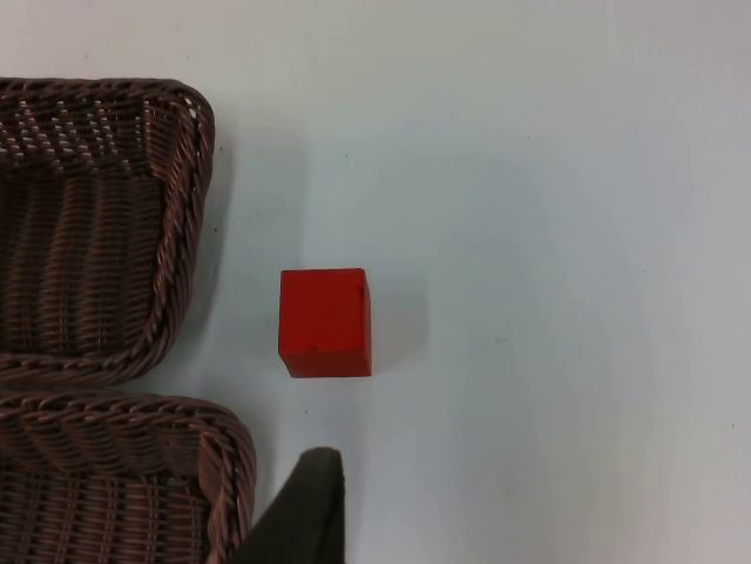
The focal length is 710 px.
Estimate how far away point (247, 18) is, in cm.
55.0
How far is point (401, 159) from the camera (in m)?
0.490
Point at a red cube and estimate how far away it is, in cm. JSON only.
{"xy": [325, 321], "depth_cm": 39.1}
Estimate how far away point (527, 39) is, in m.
0.527
